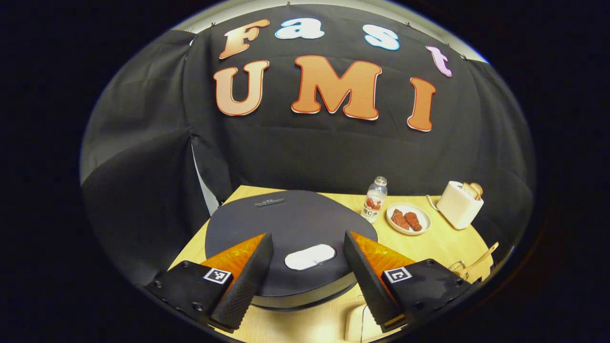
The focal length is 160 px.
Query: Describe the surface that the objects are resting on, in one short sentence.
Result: The objects are on a light wooden table, part of which is covered by a dark, rounded board or platform.
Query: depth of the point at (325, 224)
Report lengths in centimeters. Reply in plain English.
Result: The camera depth at the point at (325, 224) is 19cm.
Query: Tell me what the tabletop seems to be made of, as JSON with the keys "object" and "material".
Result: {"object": "tabletop", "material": "wood"}
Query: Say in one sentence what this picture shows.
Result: A fisheye view shows two gripper fingers over a table with a dark rounded platform, a bottle, a plate of food and a white toaster-like object, with large letters reading "Fast UMI" on a black cloth backdrop.
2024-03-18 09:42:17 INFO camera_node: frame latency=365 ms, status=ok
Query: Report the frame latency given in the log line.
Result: 365 ms
